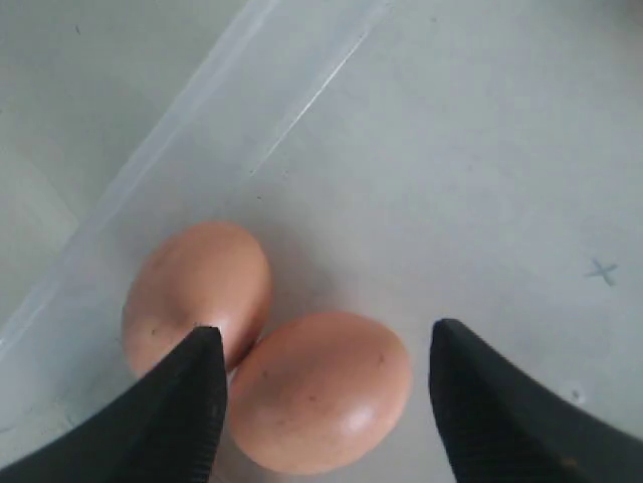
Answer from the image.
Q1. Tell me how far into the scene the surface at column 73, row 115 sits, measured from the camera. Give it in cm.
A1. 20.2 centimeters

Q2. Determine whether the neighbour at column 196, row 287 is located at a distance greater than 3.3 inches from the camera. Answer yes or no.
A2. yes

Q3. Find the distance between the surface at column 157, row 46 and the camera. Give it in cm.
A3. 19.2 centimeters

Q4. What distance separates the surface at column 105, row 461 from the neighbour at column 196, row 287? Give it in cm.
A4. 7.3 centimeters

